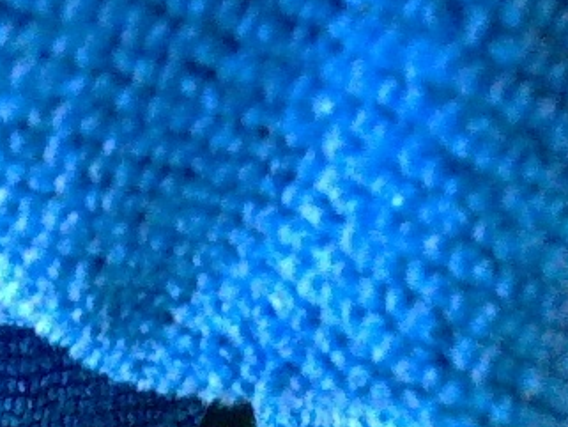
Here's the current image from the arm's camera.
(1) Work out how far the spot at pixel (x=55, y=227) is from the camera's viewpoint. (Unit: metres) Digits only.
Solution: 0.06
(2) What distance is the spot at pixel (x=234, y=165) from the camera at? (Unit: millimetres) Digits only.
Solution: 57
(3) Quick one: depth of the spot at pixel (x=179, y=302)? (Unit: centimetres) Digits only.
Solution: 6
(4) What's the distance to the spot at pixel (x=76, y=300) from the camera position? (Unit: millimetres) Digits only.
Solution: 59
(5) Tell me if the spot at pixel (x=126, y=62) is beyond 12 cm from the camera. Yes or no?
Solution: No
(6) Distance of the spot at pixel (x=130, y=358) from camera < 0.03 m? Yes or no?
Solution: No
